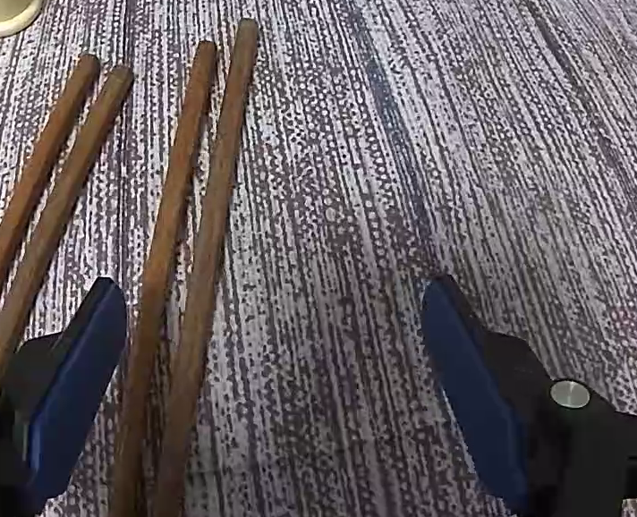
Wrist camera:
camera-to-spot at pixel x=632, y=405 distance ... 13.4 cm.
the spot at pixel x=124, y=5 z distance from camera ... 18.5 cm.
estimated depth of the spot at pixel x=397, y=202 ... 15.7 cm.
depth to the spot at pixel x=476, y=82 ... 17.7 cm.
